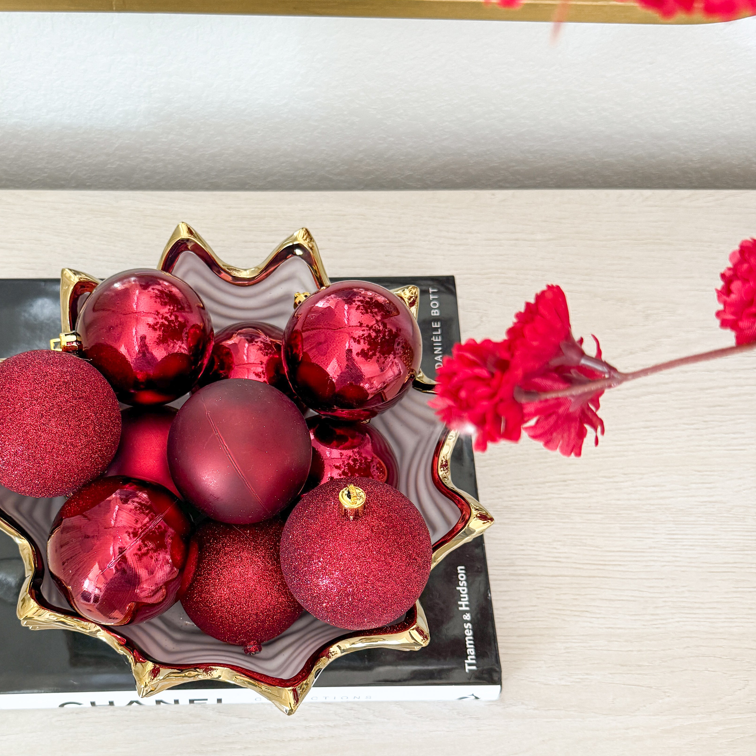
1. Say which is more distant from the camera: the shiny red ornament at (355, 554) or the red faux flower at (524, 374).
The shiny red ornament.
2. Say which is more distant from the camera: the spot at (701, 490) or the black hardcover book at (105, 673).
The spot at (701, 490).
3. Say which is more distant from the camera: the white and gold scalloped decorative bowl at (175, 632) or the spot at (617, 680).
The spot at (617, 680).
4. Say which is more distant from the camera: the spot at (475, 402) or the spot at (89, 605).
The spot at (89, 605).
5. Taking depth into account, what's the distance between the white and gold scalloped decorative bowl at (175, 632) and the red faux flower at (524, 374)?
25.8 cm.
